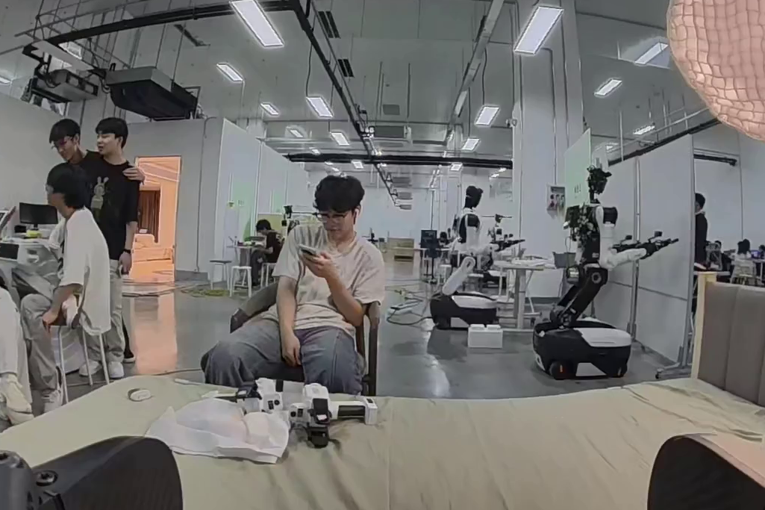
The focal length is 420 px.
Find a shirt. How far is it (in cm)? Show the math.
Pixel: (356, 263)
Opposite edges: (274, 273), (384, 284)
Apparent size = sqrt((384 - 274)**2 + (284 - 273)**2) = 111 px
Actual size ~ 48.9 cm
Distance from the camera = focal length * actual size / apparent size = 420 * 48.9 / 111 = 185.0 cm
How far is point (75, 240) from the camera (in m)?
1.683
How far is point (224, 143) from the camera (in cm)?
699.1
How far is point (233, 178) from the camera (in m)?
7.293
